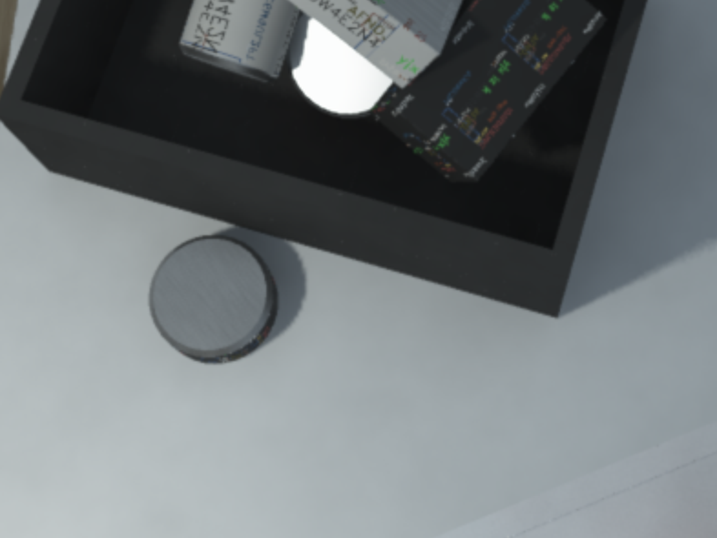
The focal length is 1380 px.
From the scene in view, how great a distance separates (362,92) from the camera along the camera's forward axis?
0.892 metres

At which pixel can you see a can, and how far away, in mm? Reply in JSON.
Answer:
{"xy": [214, 300], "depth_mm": 929}

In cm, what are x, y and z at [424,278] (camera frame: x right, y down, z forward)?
(4.5, 0.6, 95.0)

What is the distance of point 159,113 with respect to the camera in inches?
39.33

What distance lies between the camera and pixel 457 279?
924 mm

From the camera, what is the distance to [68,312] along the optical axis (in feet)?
3.187

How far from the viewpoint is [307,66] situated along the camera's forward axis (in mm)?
896

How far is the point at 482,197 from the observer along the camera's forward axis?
3.162 feet

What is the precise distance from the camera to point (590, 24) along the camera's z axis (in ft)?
2.733

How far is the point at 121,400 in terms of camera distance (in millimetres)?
953

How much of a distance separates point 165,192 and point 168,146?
8.3 cm

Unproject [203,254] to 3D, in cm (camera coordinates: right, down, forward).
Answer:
(-10.5, -1.0, 93.7)
